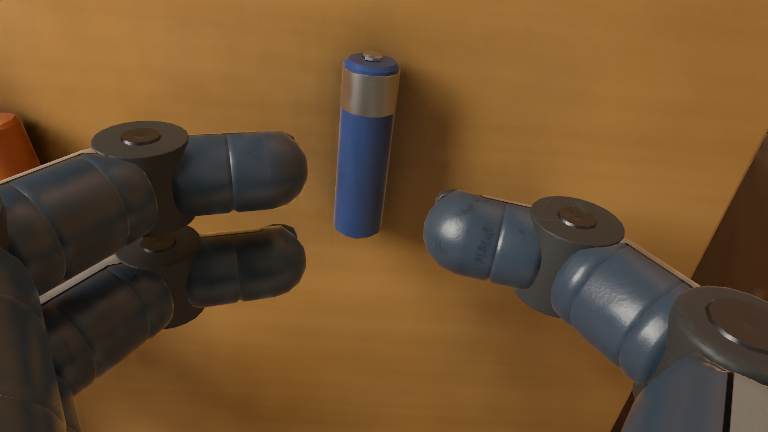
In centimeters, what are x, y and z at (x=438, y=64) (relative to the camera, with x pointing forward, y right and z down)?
(13.6, 1.4, -3.9)

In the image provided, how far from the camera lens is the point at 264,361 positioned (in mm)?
193

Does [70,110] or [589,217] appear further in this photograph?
[70,110]

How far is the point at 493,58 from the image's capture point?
5.34 inches

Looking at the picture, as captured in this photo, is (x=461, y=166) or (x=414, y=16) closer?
(x=414, y=16)

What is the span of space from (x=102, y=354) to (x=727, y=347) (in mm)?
98

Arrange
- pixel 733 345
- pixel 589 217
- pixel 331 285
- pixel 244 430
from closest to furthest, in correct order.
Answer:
pixel 733 345, pixel 589 217, pixel 331 285, pixel 244 430

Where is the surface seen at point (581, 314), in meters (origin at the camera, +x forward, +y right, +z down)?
(0.095, 0.036, 0.018)

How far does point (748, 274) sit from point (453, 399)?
0.597 ft

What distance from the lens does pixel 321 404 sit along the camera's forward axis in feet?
0.68

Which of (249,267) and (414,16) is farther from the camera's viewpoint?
(414,16)

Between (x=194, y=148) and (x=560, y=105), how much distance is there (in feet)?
0.32

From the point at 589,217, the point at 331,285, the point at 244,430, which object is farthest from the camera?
the point at 244,430

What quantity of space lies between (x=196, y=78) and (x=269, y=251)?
0.187 ft

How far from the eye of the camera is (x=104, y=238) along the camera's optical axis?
8.2 cm

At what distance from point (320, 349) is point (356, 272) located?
0.124 feet

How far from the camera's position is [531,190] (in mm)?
157

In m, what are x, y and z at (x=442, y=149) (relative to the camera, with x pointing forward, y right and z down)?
(0.149, 0.017, -0.019)

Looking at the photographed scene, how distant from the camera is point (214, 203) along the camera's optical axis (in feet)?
0.32

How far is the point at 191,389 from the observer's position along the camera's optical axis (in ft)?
0.66

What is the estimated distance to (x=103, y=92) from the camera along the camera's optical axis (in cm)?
13.8

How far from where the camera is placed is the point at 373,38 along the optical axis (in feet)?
0.43

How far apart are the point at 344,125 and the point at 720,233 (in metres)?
0.24
